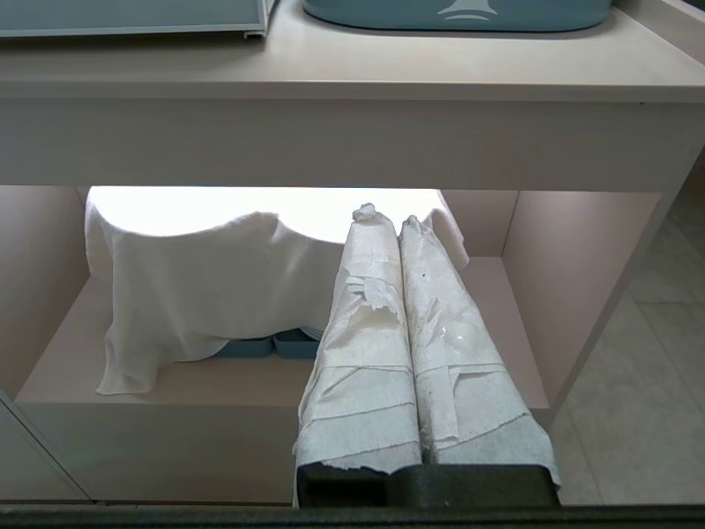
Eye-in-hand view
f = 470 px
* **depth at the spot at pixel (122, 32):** 41.7 cm
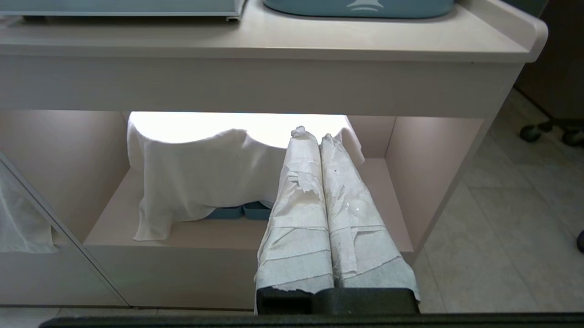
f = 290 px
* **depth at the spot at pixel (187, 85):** 41.7 cm
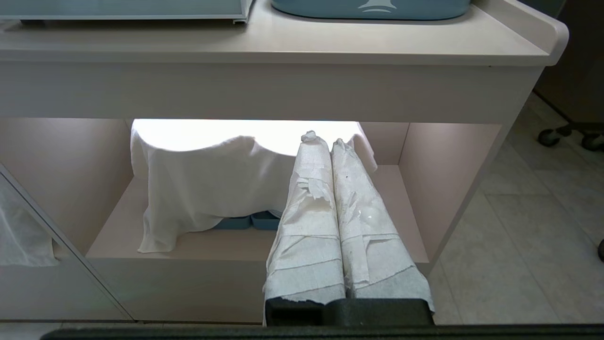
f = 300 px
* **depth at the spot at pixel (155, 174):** 66.0 cm
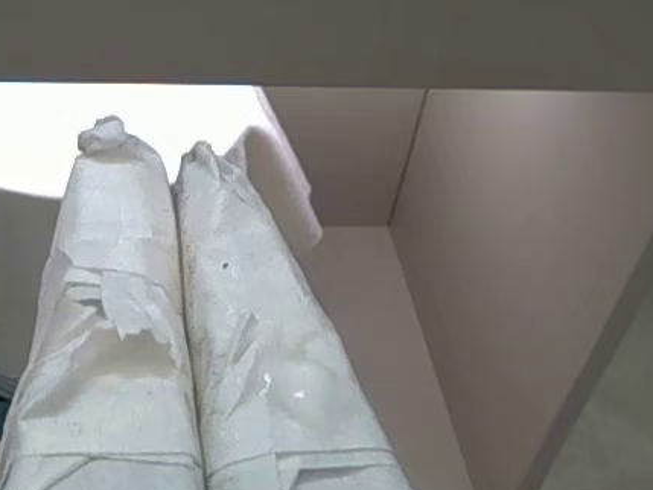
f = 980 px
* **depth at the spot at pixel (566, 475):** 133.8 cm
